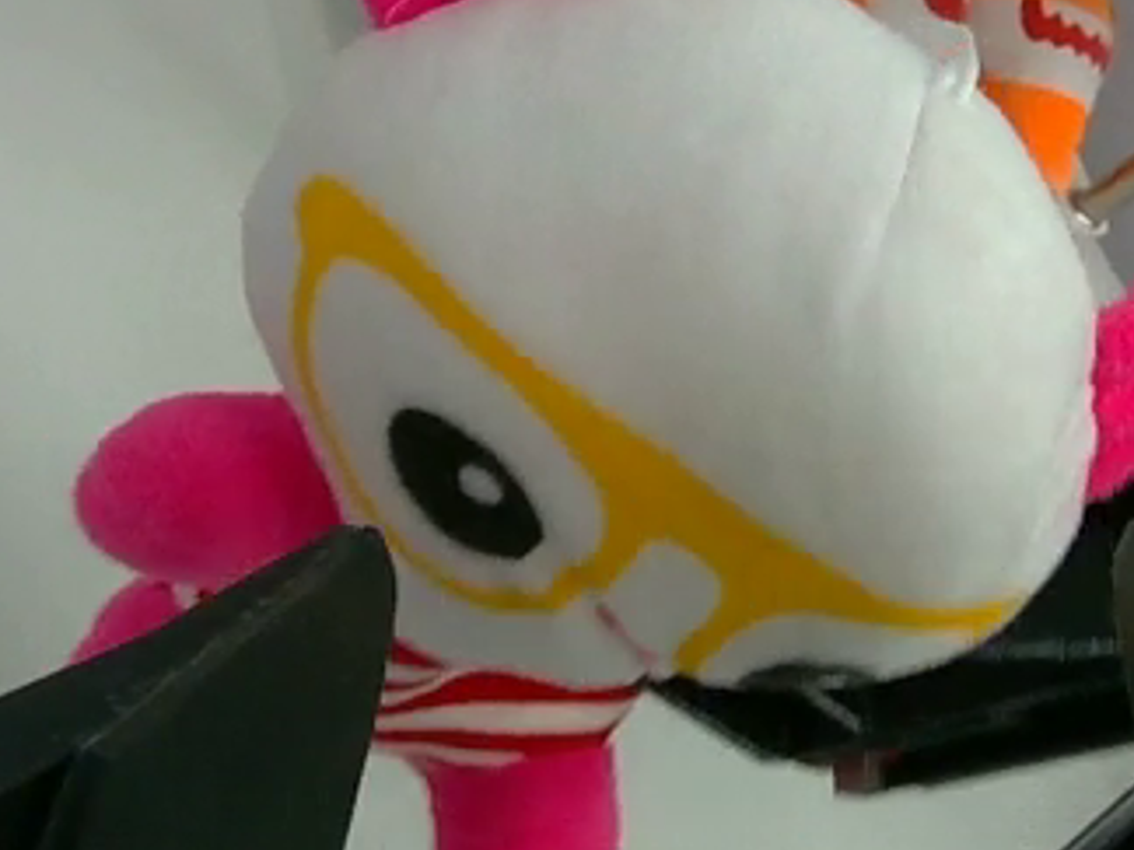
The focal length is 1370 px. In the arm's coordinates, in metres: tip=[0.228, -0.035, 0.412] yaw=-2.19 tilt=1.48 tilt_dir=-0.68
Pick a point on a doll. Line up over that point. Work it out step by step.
Doll: pixel (649, 351)
Spot straight below the gripper: (747, 562)
Gap right in the picture ≈ -0.017 m
Gap up in the picture ≈ 0.016 m
Picture right, in the arm's axes = (cos(yaw), sin(yaw)) = (cos(-2.19), sin(-2.19)) = (-0.580, -0.814)
Picture up, in the arm's axes = (-sin(yaw), cos(yaw)) = (0.814, -0.580)
Move = gap right · picture right + gap up · picture up = -0.017 · (-0.580, -0.814) + 0.016 · (0.814, -0.580) = (0.023, 0.005) m
Target = tip + move = (0.228, -0.035) + (0.023, 0.005) = (0.251, -0.030) m
Distance to move = √(0.023² + 0.005²) = 0.024 m
Lined up to begin with (within 0.02 m)? 0.024 ≥ 0.02, so no
